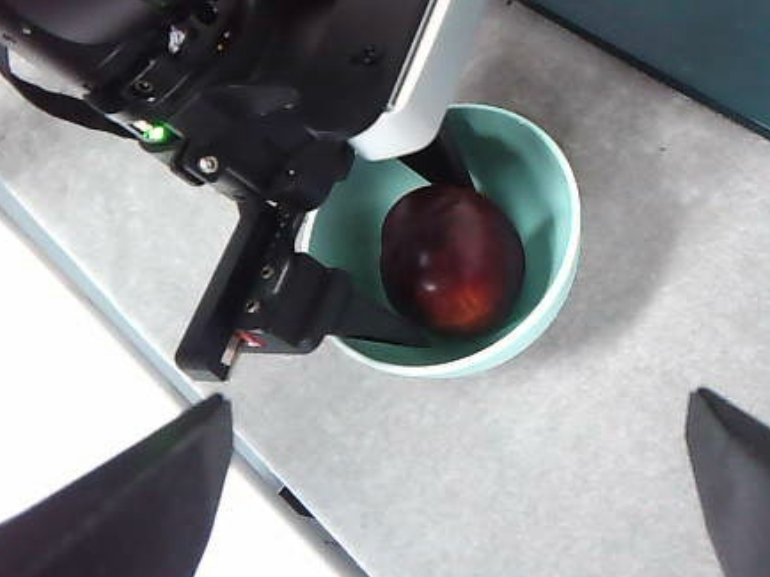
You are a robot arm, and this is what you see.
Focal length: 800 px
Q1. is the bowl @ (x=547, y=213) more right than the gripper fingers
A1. yes

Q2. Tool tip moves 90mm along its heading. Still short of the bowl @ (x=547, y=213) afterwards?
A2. yes

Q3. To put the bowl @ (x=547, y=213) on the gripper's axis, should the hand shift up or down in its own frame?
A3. down

